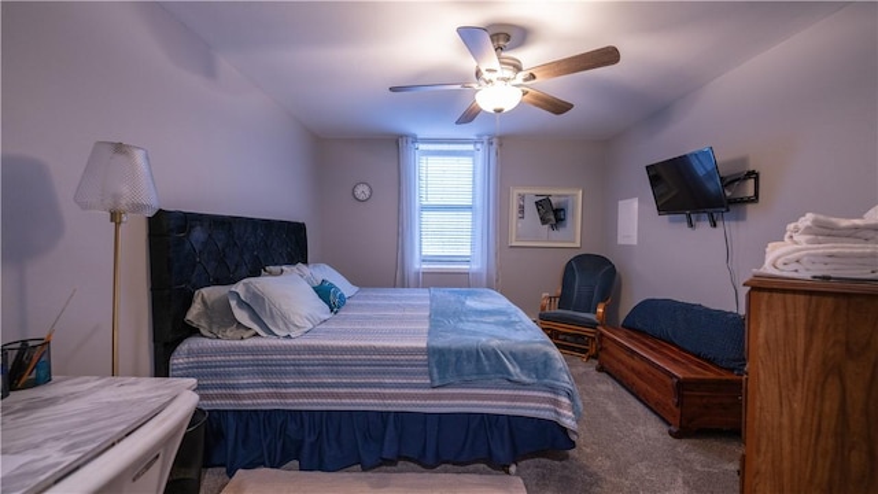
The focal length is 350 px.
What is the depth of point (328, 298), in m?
2.531
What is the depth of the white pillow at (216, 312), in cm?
188.3
